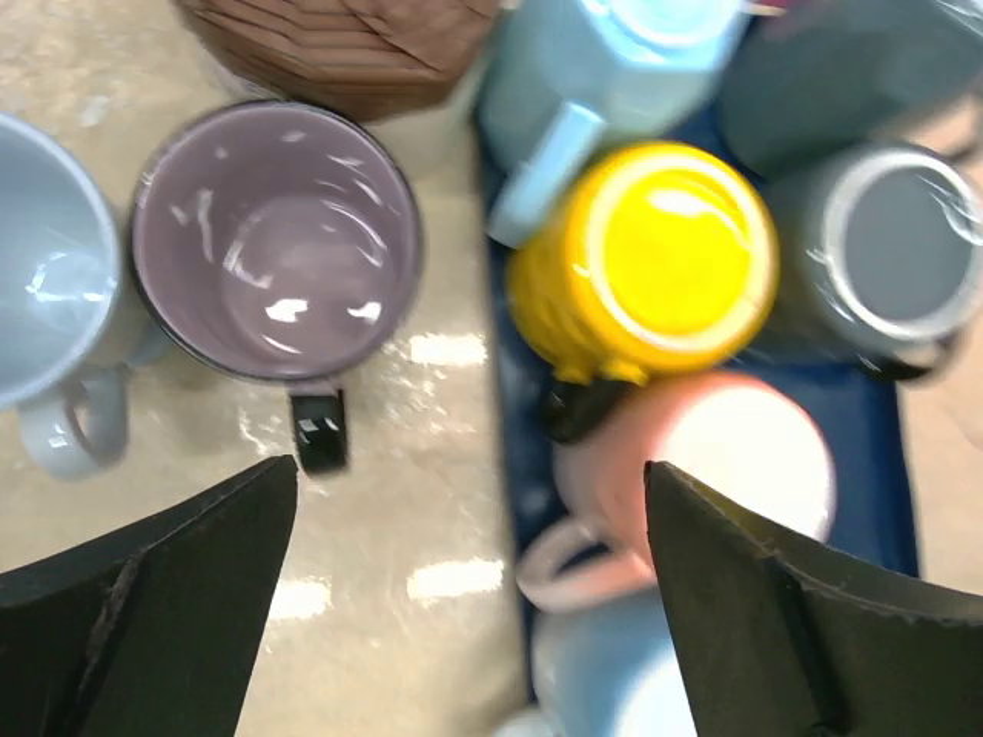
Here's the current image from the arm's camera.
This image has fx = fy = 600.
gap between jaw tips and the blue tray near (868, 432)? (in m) 0.271 metres
